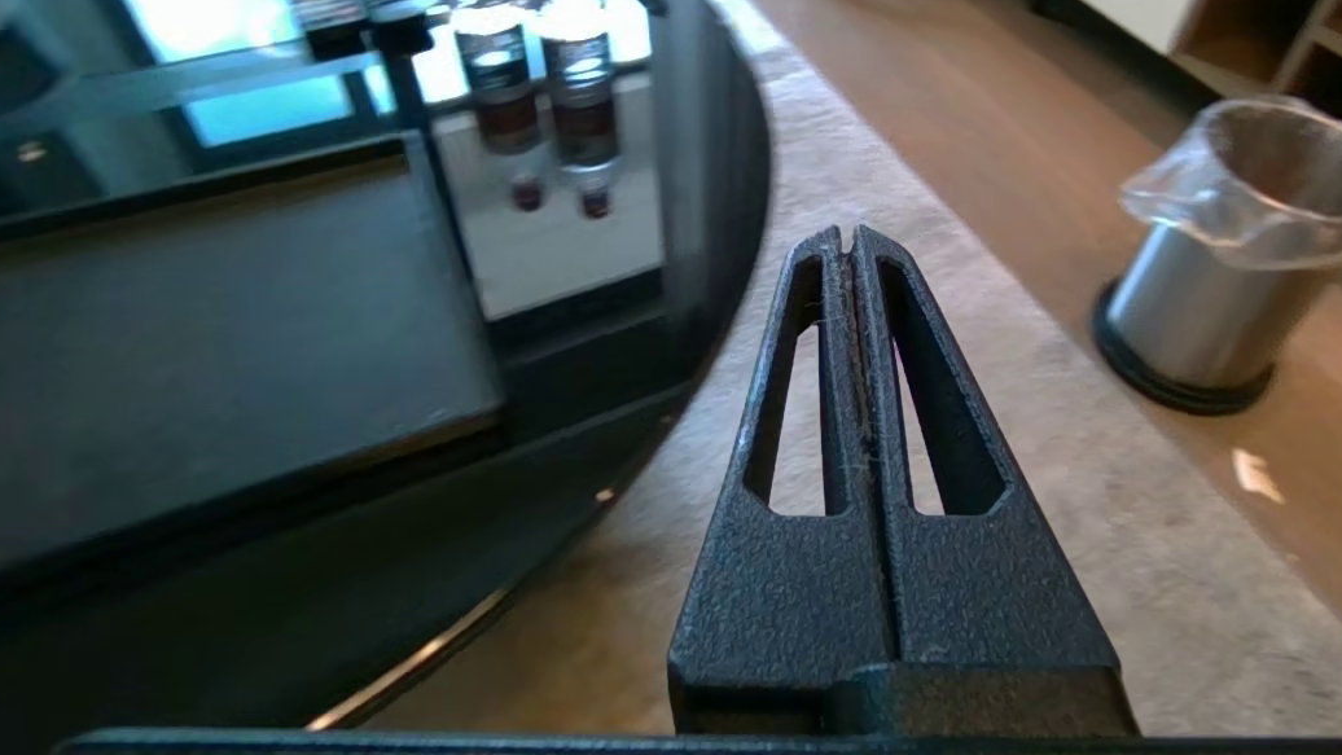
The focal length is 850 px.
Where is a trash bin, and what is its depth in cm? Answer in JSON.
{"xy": [1240, 264], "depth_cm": 77.2}
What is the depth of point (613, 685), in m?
0.757
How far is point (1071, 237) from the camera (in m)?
1.208
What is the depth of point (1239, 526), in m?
0.897
